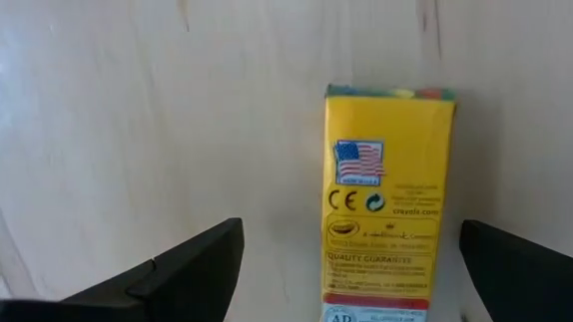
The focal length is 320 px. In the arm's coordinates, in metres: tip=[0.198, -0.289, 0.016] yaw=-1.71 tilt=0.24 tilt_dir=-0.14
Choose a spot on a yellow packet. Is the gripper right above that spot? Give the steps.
Yellow packet: pixel (386, 145)
Spot straight below the gripper: (351, 238)
Error right in the image ≈ 0.009 m
Error up in the image ≈ 0.032 m
Image right, in the arm's axes = (cos(yaw), sin(yaw)) = (cos(-1.71), sin(-1.71)) = (-0.139, -0.990)
Image up, in the arm's axes = (-sin(yaw), cos(yaw)) = (0.990, -0.139)
Move = error right * image right + error up * image up = 0.009 * (-0.139, -0.990) + 0.032 * (0.990, -0.139) = (0.030, -0.013) m
New position = tip + move = (0.198, -0.289) + (0.030, -0.013) = (0.228, -0.302) m
Length of the move = sqrt(0.030^2 + (-0.013)^2) = 0.033 m
Lined up (within 0.02 m)? 0.033 >= 0.02, so no
